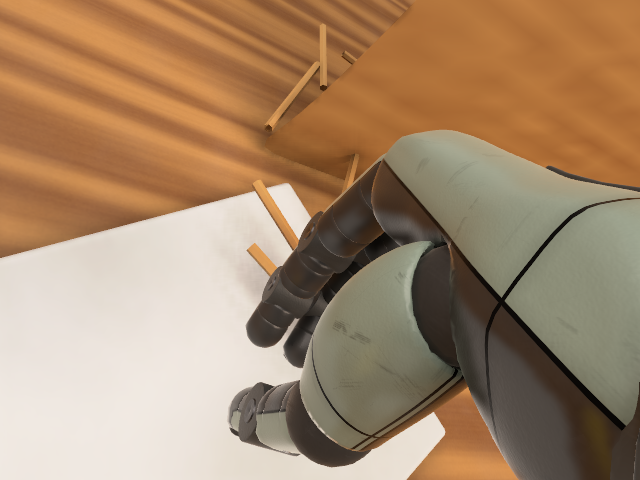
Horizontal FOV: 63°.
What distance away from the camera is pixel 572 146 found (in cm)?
39.7

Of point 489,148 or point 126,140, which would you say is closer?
point 489,148

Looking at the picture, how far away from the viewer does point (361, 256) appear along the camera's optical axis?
18.4 centimetres

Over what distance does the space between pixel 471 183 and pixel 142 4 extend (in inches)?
14.93

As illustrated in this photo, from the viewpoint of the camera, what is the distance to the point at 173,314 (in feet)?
0.872

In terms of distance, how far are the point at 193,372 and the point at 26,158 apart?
14.5 centimetres

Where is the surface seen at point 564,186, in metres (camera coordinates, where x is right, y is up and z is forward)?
(0.038, 0.008, 0.081)

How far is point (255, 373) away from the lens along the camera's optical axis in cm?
27.6

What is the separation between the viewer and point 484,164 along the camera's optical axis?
0.328ft

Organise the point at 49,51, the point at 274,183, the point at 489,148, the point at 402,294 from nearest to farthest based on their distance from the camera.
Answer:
the point at 402,294, the point at 489,148, the point at 49,51, the point at 274,183

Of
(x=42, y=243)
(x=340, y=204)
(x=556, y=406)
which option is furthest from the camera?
(x=42, y=243)

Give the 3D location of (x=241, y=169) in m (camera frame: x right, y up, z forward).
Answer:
(-0.055, 0.050, 0.368)

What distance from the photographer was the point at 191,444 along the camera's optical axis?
9.40 inches

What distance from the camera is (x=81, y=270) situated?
0.817 ft

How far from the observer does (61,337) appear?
229 millimetres

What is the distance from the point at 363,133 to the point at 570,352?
1.069ft

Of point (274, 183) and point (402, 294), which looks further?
point (274, 183)

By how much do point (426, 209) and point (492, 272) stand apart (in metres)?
0.030

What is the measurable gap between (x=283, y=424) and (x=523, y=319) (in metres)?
0.077

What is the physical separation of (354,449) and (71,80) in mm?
299

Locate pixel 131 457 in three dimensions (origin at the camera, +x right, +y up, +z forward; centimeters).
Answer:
(-8.0, -9.2, 22.1)

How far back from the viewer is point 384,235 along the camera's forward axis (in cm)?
17.3
